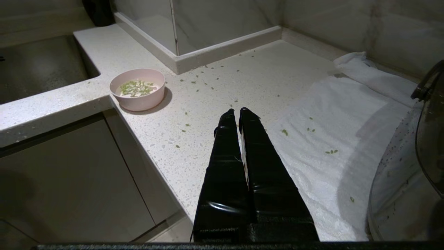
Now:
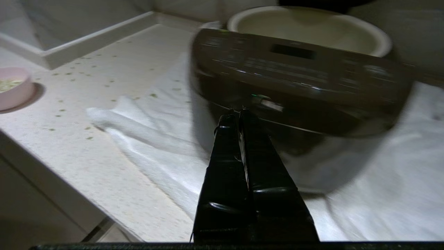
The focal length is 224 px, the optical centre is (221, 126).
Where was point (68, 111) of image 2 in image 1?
[193, 127]
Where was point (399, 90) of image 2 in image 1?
out of view
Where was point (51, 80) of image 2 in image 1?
[177, 86]
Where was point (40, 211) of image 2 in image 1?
[128, 197]
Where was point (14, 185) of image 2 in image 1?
[117, 171]
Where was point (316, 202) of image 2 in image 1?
out of view
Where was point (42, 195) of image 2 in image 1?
[134, 184]
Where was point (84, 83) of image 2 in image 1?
[208, 97]
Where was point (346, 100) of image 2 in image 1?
out of view
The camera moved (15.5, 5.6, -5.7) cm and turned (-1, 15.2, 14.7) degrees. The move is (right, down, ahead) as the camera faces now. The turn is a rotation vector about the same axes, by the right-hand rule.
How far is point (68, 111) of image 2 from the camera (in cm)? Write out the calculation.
In image 1: (193, 127)
Lens distortion: small
With the camera's turn undone = (193, 127) rotated by (1, -15.2, -14.7) degrees = (131, 139)
Parallax in x = 131 - 68 = 63 px
Pixels from centre = 131 - 221 = -90 px
Depth = (focal length × move right - pixels from centre × move ahead) / parallax = (224 × 15.5 - (-90) × (-5.7)) / 63 = (3472 - 513) / 63 = 2959 / 63 = 47.0 cm
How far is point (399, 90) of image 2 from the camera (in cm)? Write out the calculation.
In image 1: out of view, so can't triangulate
Estimated depth ≈ 19.4 cm
